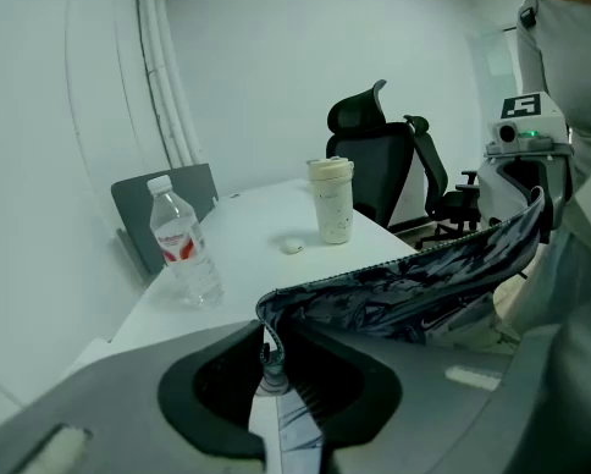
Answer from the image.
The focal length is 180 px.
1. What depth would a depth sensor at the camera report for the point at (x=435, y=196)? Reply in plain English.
The distance between the lens and the point at (x=435, y=196) is 47.9 inches.
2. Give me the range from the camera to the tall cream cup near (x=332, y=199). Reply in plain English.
The range from the camera to the tall cream cup near (x=332, y=199) is 14.3 inches.
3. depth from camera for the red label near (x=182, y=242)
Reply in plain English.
The z-distance from the camera to the red label near (x=182, y=242) is 8.8 inches.
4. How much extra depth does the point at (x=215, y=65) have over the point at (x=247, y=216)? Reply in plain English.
Relative to the camera, the point at (x=215, y=65) is deeper than the point at (x=247, y=216) by 4.7 inches.
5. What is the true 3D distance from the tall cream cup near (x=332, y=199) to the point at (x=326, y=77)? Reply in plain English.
As the crow flies, the tall cream cup near (x=332, y=199) to the point at (x=326, y=77) is 48.1 inches.
